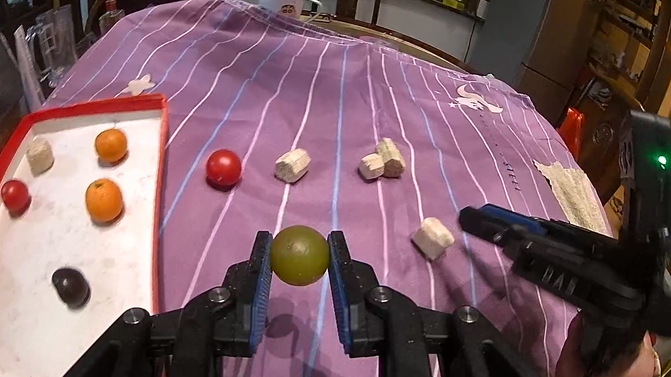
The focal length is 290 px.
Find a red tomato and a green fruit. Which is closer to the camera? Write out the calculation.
Red tomato: at (223, 169), depth ≈ 22.6 cm
Green fruit: at (300, 254), depth ≈ 11.0 cm
Comparison: 11.0 < 22.6
Answer: green fruit
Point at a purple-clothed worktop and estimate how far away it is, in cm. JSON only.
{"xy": [348, 94], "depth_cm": 39.2}
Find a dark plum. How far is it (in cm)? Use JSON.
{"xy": [71, 287], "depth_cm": 12.5}
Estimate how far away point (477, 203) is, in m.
0.265
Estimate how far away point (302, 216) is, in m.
0.225
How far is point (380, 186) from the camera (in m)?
0.266
